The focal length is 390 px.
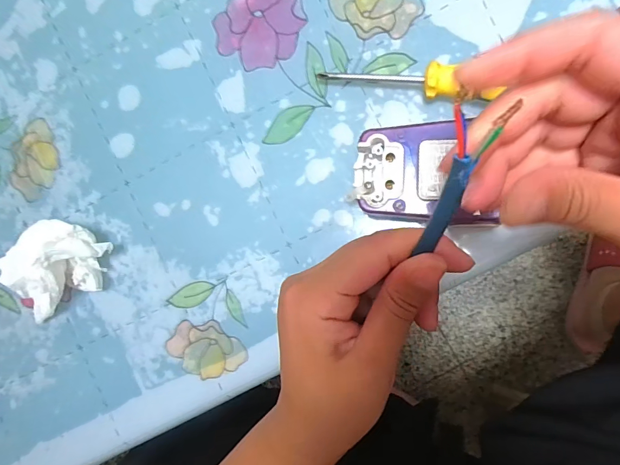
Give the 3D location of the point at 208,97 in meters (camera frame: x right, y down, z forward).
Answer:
(-0.072, -0.097, 0.310)

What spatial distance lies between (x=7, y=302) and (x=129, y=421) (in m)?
0.139

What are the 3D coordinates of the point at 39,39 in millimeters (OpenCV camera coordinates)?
(-208, -148, 349)

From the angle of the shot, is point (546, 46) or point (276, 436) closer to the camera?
point (546, 46)

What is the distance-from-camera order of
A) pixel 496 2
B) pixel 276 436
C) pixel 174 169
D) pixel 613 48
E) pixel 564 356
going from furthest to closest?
pixel 564 356, pixel 174 169, pixel 496 2, pixel 276 436, pixel 613 48

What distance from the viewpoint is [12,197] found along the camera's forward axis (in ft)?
1.129

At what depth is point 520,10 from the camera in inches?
10.16

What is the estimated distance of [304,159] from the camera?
0.948 feet

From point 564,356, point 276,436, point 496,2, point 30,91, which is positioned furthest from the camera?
point 564,356

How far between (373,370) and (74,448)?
0.292 metres

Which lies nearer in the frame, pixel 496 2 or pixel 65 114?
pixel 496 2

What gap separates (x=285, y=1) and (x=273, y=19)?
15 mm

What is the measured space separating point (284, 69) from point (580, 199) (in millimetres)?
231

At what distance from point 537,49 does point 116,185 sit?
11.70 inches

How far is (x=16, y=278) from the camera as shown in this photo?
29.7 cm

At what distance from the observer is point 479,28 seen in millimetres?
264

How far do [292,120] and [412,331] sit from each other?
0.497 metres

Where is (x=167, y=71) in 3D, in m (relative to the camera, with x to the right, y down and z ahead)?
(-0.104, -0.118, 0.320)

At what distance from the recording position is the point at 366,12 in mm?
284

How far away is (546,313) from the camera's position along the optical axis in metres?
0.645

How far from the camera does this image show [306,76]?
0.963ft

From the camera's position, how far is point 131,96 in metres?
0.326
